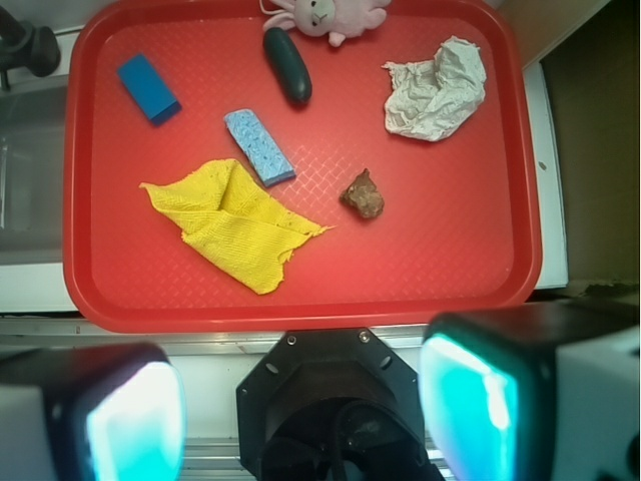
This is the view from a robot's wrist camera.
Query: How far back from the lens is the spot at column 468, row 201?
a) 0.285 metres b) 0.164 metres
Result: a)
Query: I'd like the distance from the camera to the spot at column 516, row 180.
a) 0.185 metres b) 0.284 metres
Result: b)
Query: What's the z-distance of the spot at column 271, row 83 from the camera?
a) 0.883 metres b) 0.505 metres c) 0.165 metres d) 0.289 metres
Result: d)
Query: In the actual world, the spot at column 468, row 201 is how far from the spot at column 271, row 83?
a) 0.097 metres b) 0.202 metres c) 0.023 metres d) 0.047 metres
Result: b)
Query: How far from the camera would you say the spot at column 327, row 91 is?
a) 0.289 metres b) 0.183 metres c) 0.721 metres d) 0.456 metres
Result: a)
